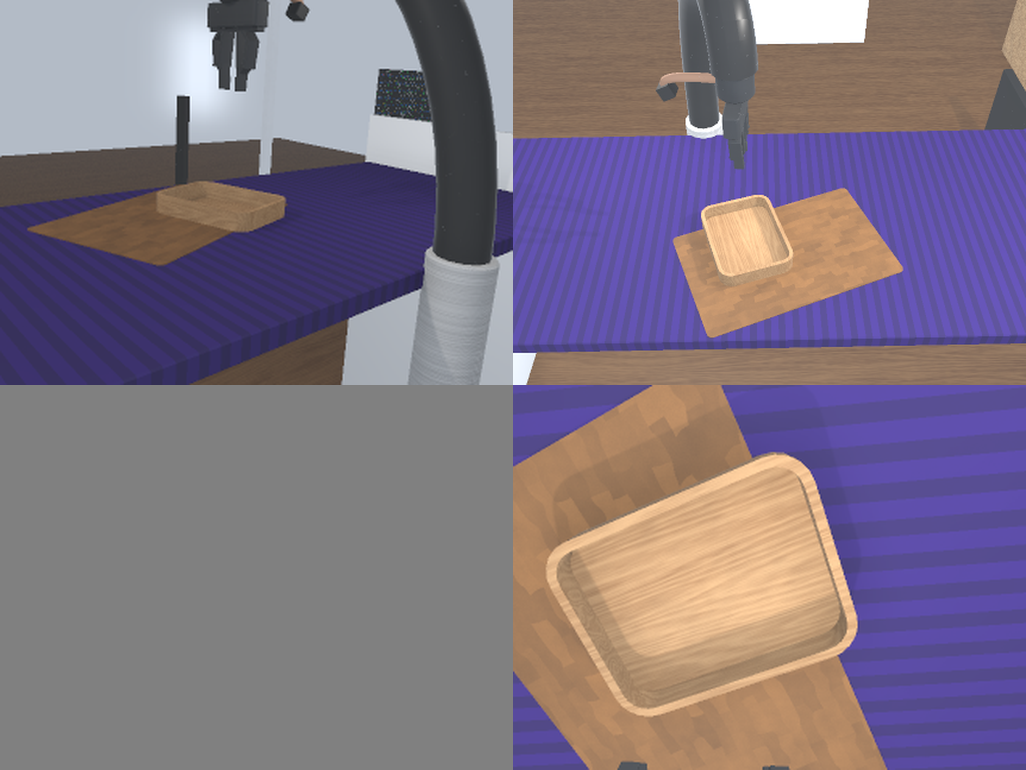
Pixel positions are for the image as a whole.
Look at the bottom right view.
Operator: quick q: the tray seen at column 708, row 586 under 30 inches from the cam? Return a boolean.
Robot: true
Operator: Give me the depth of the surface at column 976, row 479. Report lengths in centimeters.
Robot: Depth: 32.0 centimeters.
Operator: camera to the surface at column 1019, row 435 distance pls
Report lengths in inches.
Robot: Maybe 12.4 inches.
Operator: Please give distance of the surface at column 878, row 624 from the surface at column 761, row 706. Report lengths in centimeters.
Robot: Looks like 11.3 centimeters.
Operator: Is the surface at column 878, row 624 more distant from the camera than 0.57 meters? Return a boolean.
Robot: false
